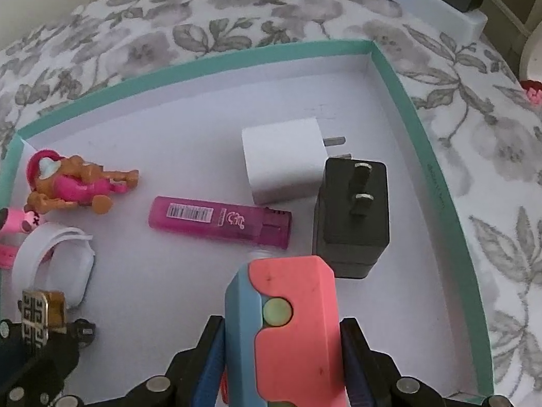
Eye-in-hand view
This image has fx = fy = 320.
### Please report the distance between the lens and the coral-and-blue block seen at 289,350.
102 millimeters, roughly.

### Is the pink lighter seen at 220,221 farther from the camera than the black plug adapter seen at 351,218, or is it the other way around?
Farther: the pink lighter

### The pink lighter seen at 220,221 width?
Something like 20 millimeters.

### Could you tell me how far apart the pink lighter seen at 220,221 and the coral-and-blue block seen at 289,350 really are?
Looks like 84 millimeters.

